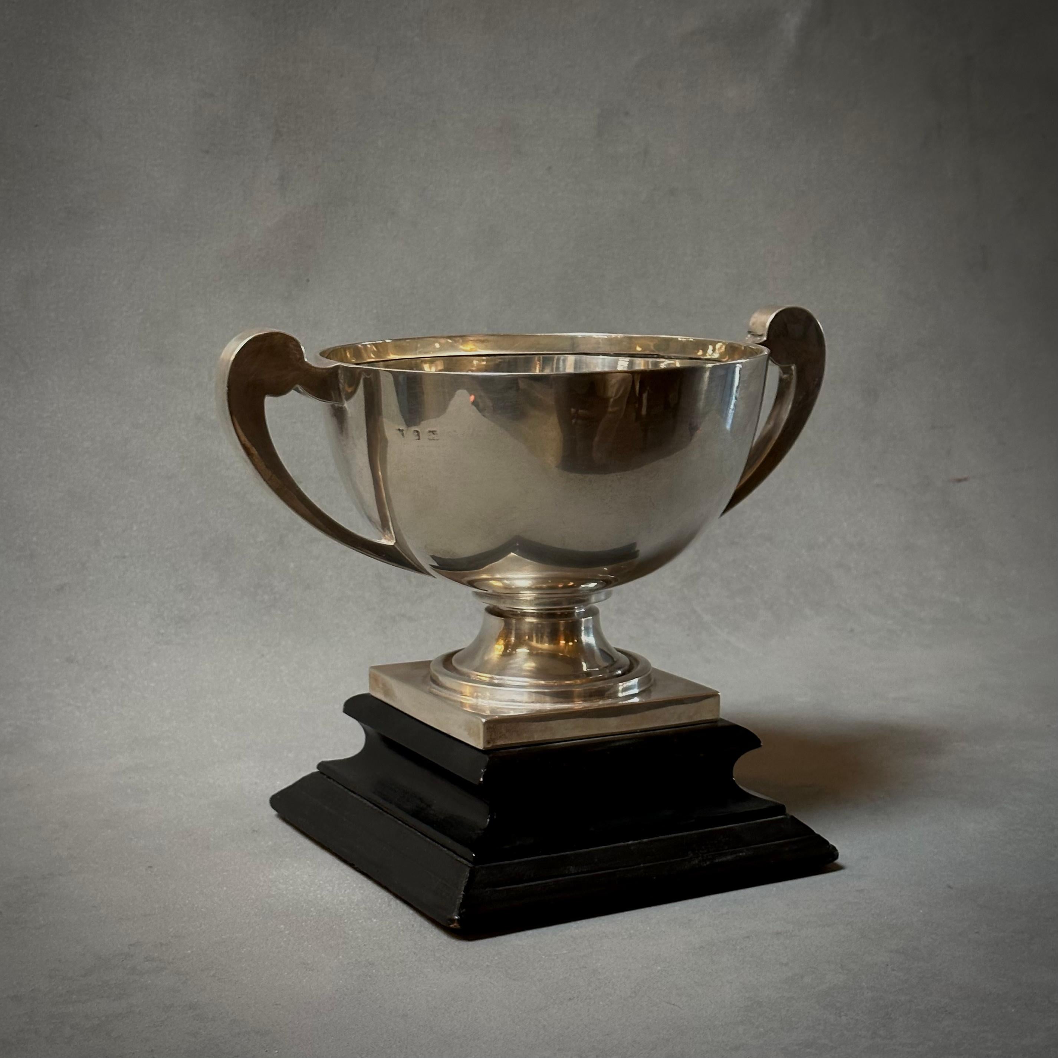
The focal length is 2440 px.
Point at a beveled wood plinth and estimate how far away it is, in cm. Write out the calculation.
Pixel: (546, 821)
Opposite edges: (275, 808), (834, 851)
Apparent size = sqrt((834 - 275)^2 + (851 - 808)^2) = 561 px
Physical size ≈ 16.3 cm
Depth = focal length * physical size / apparent size = 2440 * 16.3 / 561 = 70.9 cm
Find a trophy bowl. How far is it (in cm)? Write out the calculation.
Pixel: (541, 557)
Opposite edges: (524, 337), (558, 916)
Apparent size = sqrt((558 - 524)^2 + (916 - 337)^2) = 580 px
Physical size ≈ 16.9 cm
Depth = focal length * physical size / apparent size = 2440 * 16.9 / 580 = 71.1 cm
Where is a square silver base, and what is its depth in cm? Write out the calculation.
Pixel: (539, 722)
Opposite edges: (371, 693), (718, 715)
Apparent size = sqrt((718 - 371)^2 + (715 - 693)^2) = 348 px
Physical size ≈ 10.2 cm
Depth = focal length * physical size / apparent size = 2440 * 10.2 / 348 = 71.5 cm
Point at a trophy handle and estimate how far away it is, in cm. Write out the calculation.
Pixel: (251, 431)
Opposite edges: (236, 338), (401, 568)
Apparent size = sqrt((401 - 236)^2 + (568 - 338)^2) = 283 px
Physical size ≈ 8.3 cm
Depth = focal length * physical size / apparent size = 2440 * 8.3 / 283 = 71.6 cm
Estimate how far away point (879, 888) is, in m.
0.710
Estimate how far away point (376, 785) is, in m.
0.745
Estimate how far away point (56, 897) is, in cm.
70.9
